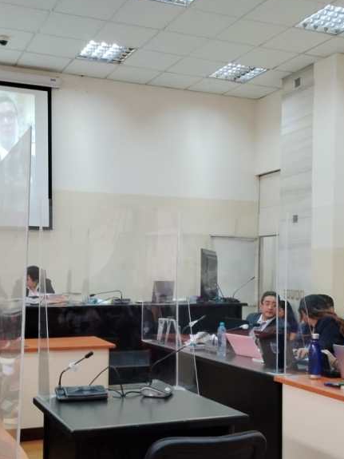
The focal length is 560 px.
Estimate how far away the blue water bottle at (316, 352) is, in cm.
325.4
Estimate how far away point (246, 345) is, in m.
4.172
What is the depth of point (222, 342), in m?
4.559
